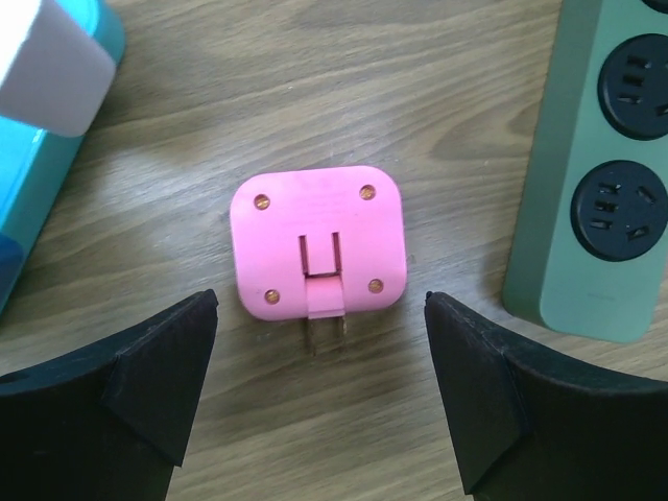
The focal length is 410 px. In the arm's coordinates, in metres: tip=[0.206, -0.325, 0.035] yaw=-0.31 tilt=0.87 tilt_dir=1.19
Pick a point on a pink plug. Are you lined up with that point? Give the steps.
Pink plug: at (318, 256)
Spot straight below the gripper: (320, 299)
Gap right in the picture ≈ 0.000 m
Gap up in the picture ≈ 0.017 m
Picture right, in the arm's axes = (cos(yaw), sin(yaw)) = (cos(-0.31), sin(-0.31)) = (0.952, -0.305)
Picture up, in the arm's axes = (-sin(yaw), cos(yaw)) = (0.305, 0.952)
Move = gap right × picture right + gap up × picture up = 0.000 × (0.952, -0.305) + 0.017 × (0.305, 0.952) = (0.005, 0.016) m
Target = tip + move = (0.206, -0.325) + (0.005, 0.016) = (0.211, -0.309) m
Length of the move = √(0.005² + 0.016²) = 0.017 m
Lined up (within 0.02 m)? 0.017 < 0.02, so yes
